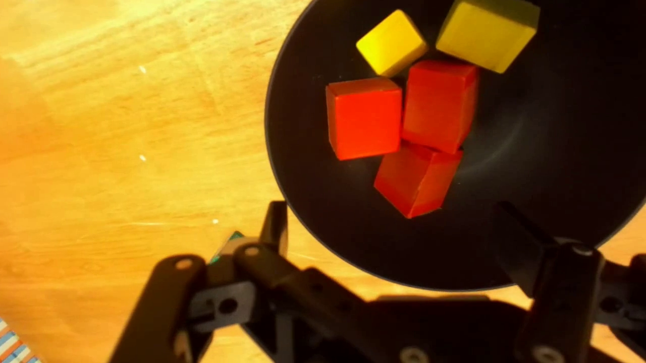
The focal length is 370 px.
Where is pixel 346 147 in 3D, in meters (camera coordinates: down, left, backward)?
(-0.019, -0.012, -0.199)

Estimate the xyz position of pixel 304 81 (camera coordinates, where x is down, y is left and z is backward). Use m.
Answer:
(-0.051, 0.010, -0.185)

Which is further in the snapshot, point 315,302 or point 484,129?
point 484,129

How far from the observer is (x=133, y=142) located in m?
0.291

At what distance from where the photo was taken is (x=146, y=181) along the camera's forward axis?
0.308 m

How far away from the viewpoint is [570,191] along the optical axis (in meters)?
0.190

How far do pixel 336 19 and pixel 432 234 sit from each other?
0.129 meters

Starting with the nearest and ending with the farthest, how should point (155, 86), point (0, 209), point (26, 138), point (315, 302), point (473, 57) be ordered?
1. point (315, 302)
2. point (473, 57)
3. point (155, 86)
4. point (26, 138)
5. point (0, 209)

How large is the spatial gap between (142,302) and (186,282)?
0.011 meters

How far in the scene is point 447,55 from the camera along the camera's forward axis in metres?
0.200

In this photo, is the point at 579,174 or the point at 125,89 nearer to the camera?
the point at 579,174

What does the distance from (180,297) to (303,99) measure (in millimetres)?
124

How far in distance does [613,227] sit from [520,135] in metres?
0.069

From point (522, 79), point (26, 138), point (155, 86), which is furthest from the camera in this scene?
point (26, 138)

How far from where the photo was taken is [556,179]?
0.200m

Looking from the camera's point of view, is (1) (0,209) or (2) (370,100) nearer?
(2) (370,100)

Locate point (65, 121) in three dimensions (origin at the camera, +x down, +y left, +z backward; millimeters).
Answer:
(-50, 207, -296)

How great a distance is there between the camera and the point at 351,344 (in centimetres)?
7.4

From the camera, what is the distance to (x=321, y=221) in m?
0.205

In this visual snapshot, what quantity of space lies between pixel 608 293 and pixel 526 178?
0.110m

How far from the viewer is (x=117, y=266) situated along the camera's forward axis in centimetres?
37.6

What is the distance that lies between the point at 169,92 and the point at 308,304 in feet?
0.740

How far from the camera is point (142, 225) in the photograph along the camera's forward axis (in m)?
0.336
